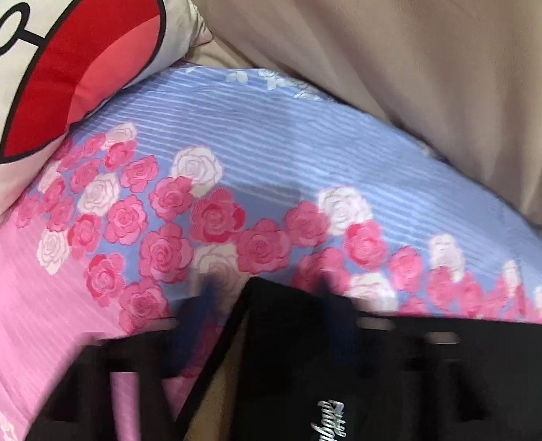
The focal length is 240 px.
**Find the distance between the spot at pixel [352, 245] and the camera. Report lengths in cm. A rough figure will do. Just the number.**
14

**What is the distance between the spot at pixel [352, 245] and the spot at pixel [108, 264], measured point to point in cm? A rough figure will do. Just the number.**
15

**which is nearer, the spot at pixel [103, 259] or the spot at pixel [328, 171]**
spot at pixel [103, 259]

**Find the distance between the spot at pixel [288, 251] and the spot at pixel [103, 259]. Report lengths in cm. A rough figure will do. Just the number.**
11

**How far off is the spot at pixel [158, 180] from the spot at pixel [328, 171] in cm? A rough figure will do. Just the number.**
12

**For this image, determine the depth of the spot at pixel [331, 243]. Report lengths in cm. A rough figure will do. Just the number.**
14

**Can you tell how far the spot at pixel [288, 251] is from the camera in cm? A rough figure will do. Just the number.**
13

